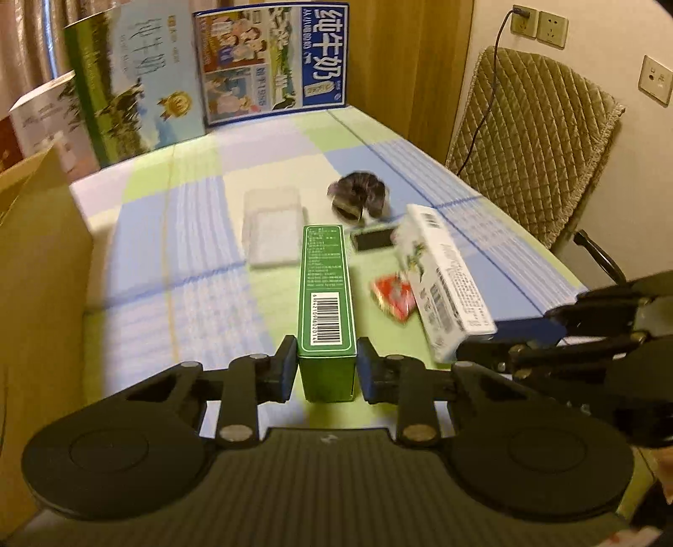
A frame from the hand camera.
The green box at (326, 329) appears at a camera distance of 15.3 cm.
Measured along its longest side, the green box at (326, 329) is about 11.7 cm.
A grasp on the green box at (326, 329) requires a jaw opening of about 2.8 cm.
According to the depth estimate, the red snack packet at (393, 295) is 24.9 cm from the camera.
